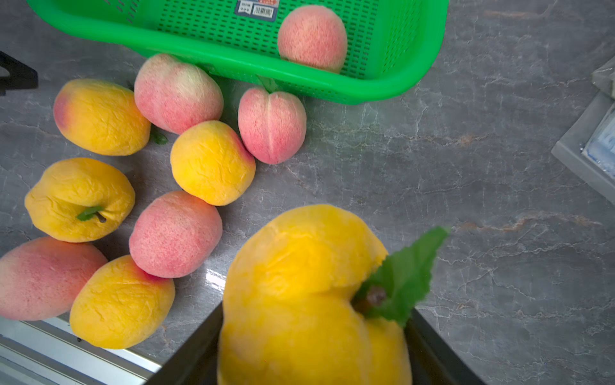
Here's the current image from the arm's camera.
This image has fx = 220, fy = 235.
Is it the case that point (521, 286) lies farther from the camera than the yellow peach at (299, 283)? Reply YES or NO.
YES
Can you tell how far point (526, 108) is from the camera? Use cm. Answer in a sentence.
Along the camera's viewing axis, point (526, 108) is 27.8 cm out.
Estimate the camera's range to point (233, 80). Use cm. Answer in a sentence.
The depth of point (233, 80) is 27.7 cm.
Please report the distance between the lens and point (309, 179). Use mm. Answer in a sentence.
Point (309, 179) has a depth from the camera of 270 mm.
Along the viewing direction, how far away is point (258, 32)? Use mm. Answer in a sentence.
Along the camera's viewing axis, point (258, 32) is 284 mm out.
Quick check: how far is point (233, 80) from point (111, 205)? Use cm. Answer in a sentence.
Measured point to point, point (233, 80) and point (111, 205) are 18.9 cm apart.
